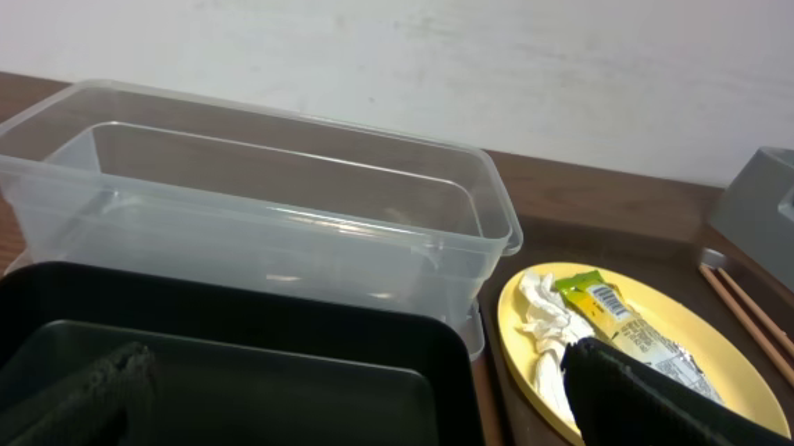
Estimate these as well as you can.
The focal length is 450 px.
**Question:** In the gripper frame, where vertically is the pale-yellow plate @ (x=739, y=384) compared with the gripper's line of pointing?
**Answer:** I'd say 17.7cm down.

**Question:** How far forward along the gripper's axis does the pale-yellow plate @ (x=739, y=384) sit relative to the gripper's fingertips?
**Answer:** I'd say 15.5cm.

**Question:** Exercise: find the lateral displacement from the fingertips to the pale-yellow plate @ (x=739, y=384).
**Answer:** Best guess: 26.6cm right.

